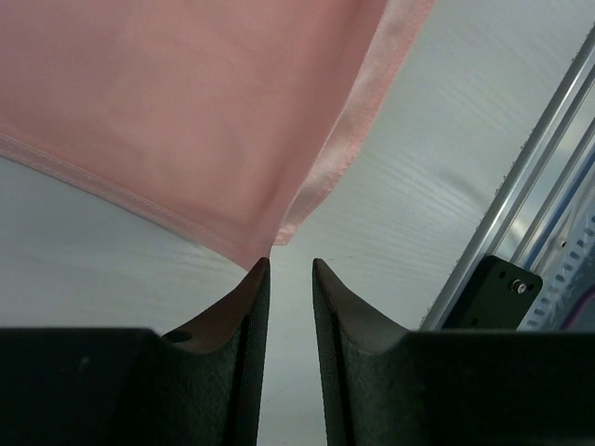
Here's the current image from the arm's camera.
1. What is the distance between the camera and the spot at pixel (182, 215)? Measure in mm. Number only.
167
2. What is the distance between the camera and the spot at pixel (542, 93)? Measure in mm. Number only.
229
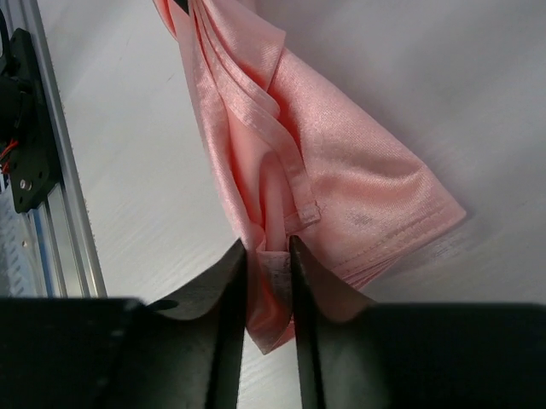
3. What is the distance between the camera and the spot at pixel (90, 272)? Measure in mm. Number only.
249
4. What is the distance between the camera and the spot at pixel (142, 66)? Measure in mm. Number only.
239
